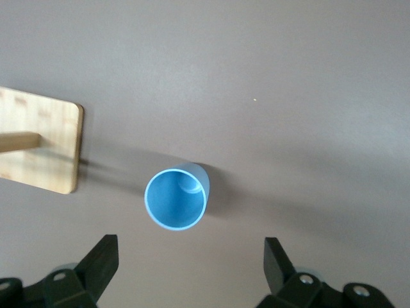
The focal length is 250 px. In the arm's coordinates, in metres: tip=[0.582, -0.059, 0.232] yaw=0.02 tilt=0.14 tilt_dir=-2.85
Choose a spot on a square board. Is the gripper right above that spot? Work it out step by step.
Square board: pixel (39, 150)
Going straight down, the gripper lands at: (220, 176)
Gap right in the picture ≈ -0.313 m
Gap up in the picture ≈ 0.046 m
Picture right, in the arm's axes = (cos(yaw), sin(yaw)) = (cos(0.02), sin(0.02)) = (1.000, 0.020)
Picture up, in the arm's axes = (-sin(yaw), cos(yaw)) = (-0.020, 1.000)
Move = gap right × picture right + gap up × picture up = -0.313 × (1.000, 0.020) + 0.046 × (-0.020, 1.000) = (-0.314, 0.040) m
Target = tip + move = (0.582, -0.059) + (-0.314, 0.040) = (0.268, -0.019) m
Distance to move = √((-0.314)² + 0.040²) = 0.317 m
Lined up (within 0.02 m)? 0.317 ≥ 0.02, so no
